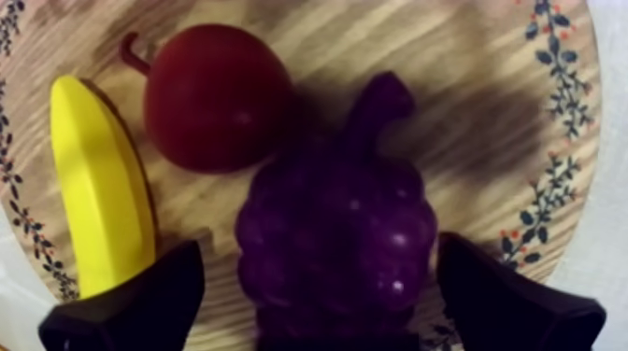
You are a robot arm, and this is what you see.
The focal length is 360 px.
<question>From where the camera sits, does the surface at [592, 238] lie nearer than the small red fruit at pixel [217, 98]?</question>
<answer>nope</answer>
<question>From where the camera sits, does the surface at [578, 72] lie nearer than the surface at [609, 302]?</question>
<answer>yep</answer>
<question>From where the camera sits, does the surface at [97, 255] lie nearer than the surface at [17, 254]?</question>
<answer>yep</answer>
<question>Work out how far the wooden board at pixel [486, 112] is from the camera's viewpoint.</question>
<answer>12.7 centimeters from the camera.</answer>
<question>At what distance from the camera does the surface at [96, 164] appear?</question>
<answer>12.4 centimeters from the camera.</answer>
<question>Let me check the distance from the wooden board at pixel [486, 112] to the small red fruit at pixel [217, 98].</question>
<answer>Just about 9.9 centimeters.</answer>
